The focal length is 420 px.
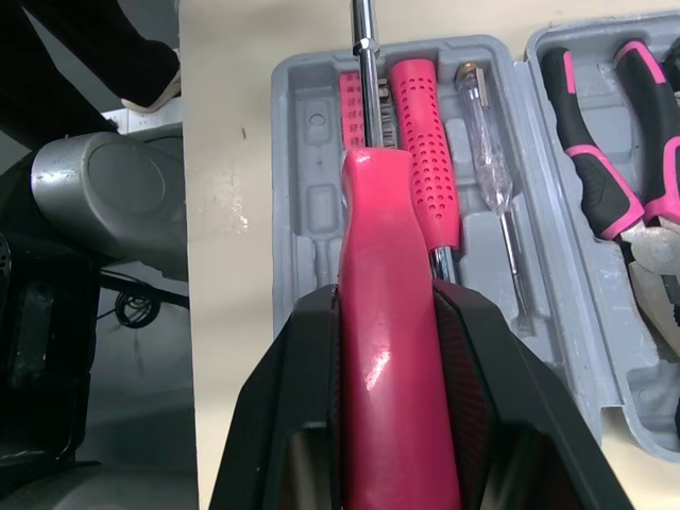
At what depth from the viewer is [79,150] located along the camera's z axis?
0.951 feet

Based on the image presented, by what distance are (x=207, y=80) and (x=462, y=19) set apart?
0.512ft

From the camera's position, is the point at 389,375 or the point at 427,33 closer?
the point at 389,375

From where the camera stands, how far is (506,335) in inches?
2.70

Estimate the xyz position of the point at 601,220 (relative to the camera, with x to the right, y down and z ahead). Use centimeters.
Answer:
(11.5, -1.6, 18.1)

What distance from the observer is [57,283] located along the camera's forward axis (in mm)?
272

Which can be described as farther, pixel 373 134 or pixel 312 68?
pixel 312 68

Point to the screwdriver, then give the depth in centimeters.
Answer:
(376, 214), 9.6 centimeters

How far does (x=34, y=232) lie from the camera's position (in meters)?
0.283

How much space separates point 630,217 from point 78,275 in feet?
1.068

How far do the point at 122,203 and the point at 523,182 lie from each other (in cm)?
26.7

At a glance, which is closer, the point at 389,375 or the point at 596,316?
the point at 389,375

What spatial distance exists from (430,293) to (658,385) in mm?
135

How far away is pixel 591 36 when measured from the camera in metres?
0.213

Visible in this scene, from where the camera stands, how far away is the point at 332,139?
0.217m

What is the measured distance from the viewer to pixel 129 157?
0.314 metres

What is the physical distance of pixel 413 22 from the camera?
0.248 meters

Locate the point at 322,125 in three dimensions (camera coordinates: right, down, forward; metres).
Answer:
(-0.009, -0.069, 0.220)
